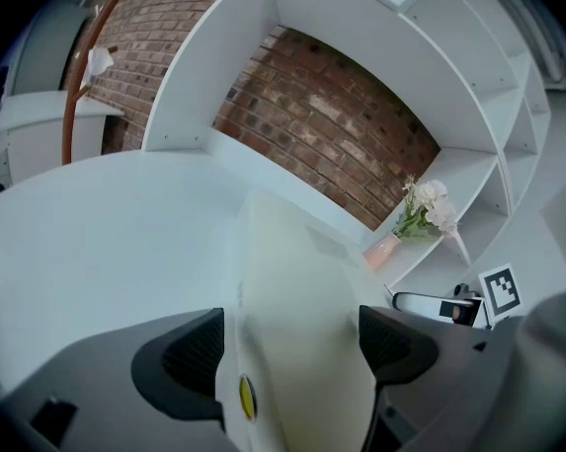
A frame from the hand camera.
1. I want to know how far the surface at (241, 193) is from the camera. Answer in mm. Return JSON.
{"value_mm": 347}
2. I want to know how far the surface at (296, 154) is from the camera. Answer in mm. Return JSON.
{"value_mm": 507}
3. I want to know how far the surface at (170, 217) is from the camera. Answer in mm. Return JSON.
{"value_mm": 175}
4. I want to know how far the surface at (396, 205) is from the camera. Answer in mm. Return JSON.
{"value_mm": 534}
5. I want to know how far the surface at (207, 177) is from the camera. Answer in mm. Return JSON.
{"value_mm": 320}
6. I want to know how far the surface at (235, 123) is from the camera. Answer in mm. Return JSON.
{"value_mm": 479}
